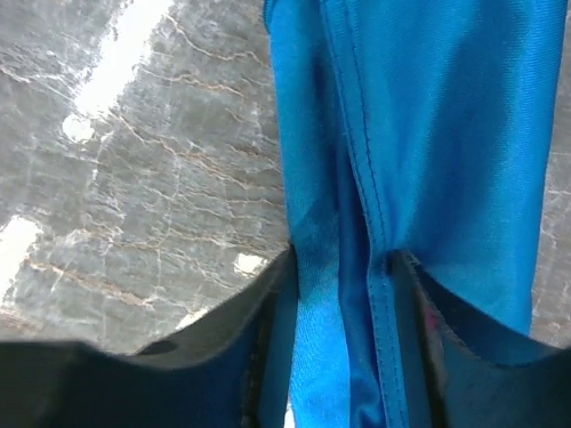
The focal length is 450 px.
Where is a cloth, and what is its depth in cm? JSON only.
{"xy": [417, 31], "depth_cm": 12.4}
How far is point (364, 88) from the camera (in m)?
0.127
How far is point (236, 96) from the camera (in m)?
0.129
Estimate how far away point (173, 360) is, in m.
0.039
